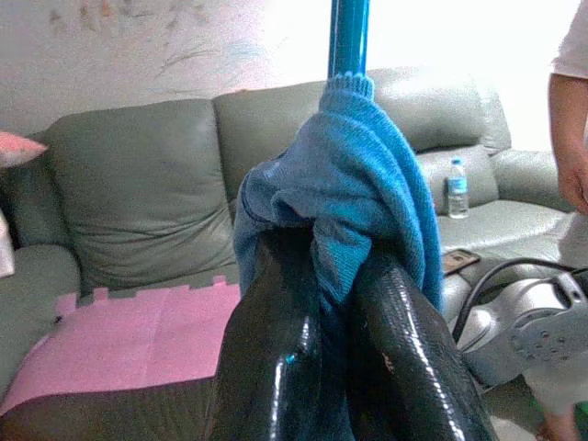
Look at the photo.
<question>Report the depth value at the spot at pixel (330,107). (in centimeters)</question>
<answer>Roughly 7.7cm.</answer>
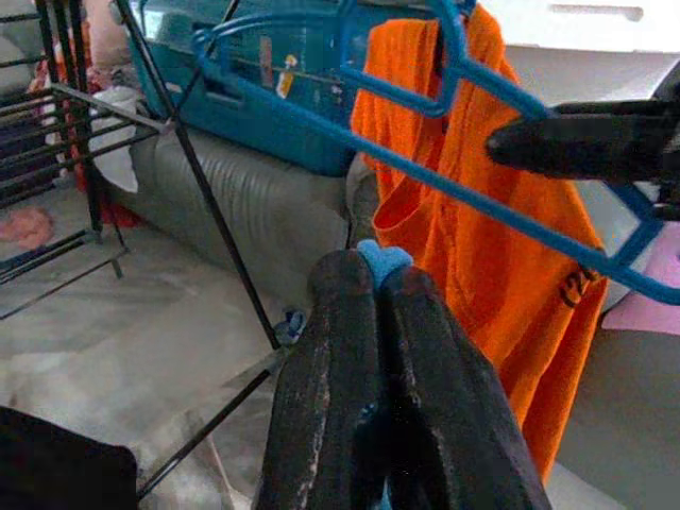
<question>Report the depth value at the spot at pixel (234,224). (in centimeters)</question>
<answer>Roughly 81.5cm.</answer>
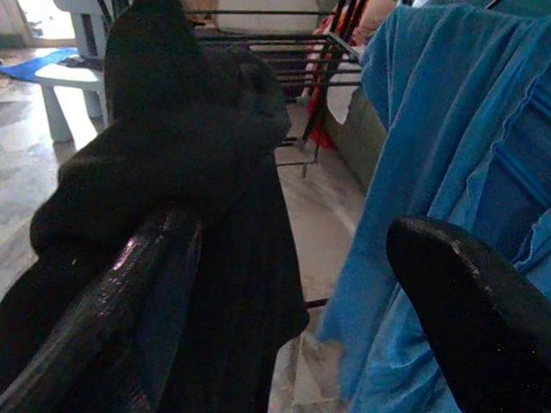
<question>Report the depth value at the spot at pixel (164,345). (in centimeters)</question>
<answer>Roughly 7.0cm.</answer>
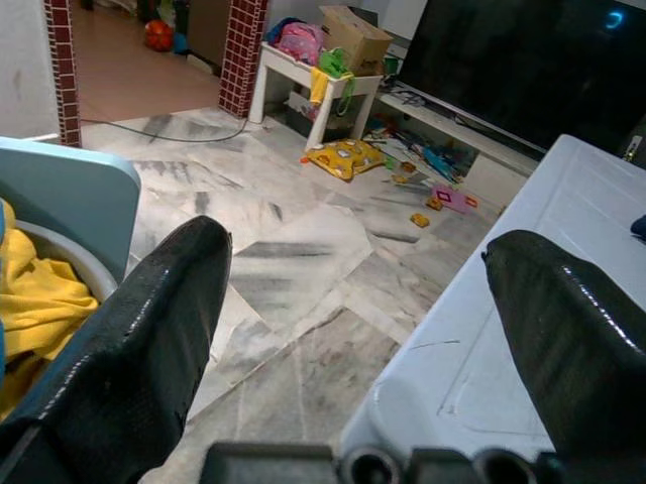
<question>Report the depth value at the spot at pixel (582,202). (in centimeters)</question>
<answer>Roughly 49.1cm.</answer>
